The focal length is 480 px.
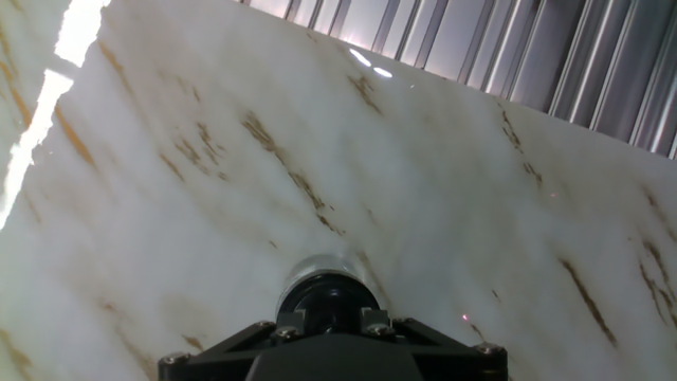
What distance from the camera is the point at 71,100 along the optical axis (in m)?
0.391

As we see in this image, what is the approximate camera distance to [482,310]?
0.409 meters

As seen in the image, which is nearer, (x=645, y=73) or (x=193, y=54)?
(x=193, y=54)

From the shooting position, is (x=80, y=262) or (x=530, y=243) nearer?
(x=80, y=262)

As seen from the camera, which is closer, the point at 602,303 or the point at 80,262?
the point at 80,262

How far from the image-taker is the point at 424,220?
40.8 centimetres

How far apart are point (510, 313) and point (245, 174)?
254mm

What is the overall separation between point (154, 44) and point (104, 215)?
0.146 meters

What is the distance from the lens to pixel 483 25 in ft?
1.374

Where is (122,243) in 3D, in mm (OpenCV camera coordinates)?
(-179, 47, 391)

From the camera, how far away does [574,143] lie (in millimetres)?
419

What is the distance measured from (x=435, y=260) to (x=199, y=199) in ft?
0.672

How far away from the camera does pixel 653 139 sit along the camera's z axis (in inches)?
16.77

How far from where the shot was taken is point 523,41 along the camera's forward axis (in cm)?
42.1

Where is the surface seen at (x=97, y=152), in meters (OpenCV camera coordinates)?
(-0.199, -0.027, 0.391)

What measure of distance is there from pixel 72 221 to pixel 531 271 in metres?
0.384

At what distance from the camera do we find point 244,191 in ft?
1.308

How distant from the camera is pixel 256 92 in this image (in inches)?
15.79

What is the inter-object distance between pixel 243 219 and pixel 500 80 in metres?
0.252

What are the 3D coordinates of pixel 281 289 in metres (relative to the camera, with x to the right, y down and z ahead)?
(-0.050, 0.086, 0.398)

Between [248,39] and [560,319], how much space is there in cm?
35.7
